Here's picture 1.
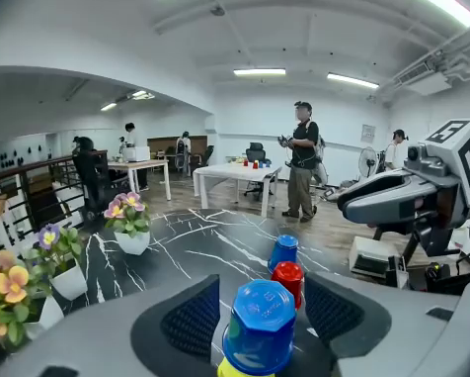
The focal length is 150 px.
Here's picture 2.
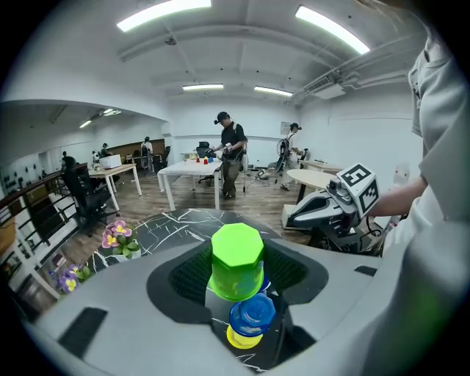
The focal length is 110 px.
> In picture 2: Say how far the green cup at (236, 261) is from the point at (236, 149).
The distance separating the green cup at (236, 261) and the point at (236, 149) is roughly 6 feet.
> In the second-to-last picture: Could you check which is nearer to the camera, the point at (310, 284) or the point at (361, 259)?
From the camera's viewpoint, the closer of the point at (310, 284) and the point at (361, 259) is the point at (310, 284).
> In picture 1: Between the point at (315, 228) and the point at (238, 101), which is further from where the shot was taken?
Comparing how far the point at (238, 101) and the point at (315, 228) are from the camera, the farther is the point at (238, 101).
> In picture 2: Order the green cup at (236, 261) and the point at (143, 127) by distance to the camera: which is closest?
Of the green cup at (236, 261) and the point at (143, 127), the one in front from the camera's view is the green cup at (236, 261).
